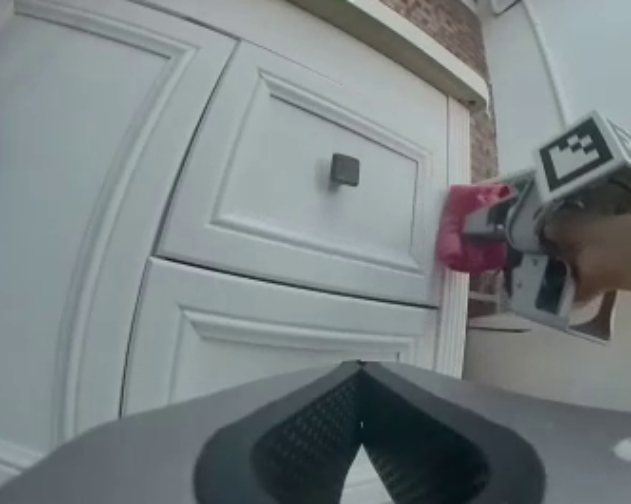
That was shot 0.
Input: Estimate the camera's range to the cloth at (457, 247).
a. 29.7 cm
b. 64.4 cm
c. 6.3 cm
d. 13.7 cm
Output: a
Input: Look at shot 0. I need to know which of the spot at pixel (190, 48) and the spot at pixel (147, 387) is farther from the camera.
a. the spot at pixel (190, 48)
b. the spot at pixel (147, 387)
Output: a
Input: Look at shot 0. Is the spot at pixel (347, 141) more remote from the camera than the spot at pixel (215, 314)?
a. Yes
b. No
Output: a
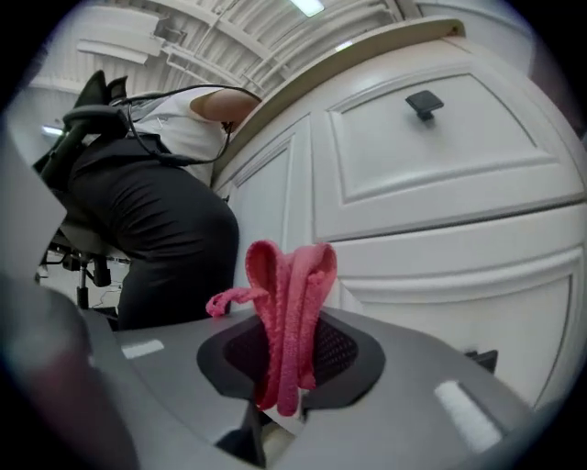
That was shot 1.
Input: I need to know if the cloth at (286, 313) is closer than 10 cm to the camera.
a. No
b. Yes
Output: b
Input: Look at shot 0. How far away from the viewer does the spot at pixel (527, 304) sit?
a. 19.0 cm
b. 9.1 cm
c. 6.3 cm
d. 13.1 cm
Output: a
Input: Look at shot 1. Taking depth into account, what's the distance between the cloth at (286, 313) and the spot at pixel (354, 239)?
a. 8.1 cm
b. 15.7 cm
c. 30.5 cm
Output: a
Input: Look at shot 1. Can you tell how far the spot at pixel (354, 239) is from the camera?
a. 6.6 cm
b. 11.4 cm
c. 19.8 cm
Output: b
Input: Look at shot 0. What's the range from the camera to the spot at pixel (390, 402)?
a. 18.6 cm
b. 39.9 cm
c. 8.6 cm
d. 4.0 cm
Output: c
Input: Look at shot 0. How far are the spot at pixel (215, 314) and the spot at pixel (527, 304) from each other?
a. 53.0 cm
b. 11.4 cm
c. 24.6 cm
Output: c
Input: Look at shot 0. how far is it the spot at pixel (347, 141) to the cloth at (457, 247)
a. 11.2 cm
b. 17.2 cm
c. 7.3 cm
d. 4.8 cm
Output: b
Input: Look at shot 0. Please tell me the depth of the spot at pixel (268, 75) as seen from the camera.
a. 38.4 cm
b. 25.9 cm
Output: b
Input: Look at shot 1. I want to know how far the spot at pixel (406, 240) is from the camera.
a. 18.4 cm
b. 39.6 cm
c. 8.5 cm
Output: c
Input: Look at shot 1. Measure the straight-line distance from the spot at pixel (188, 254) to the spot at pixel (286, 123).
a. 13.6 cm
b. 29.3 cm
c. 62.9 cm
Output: b
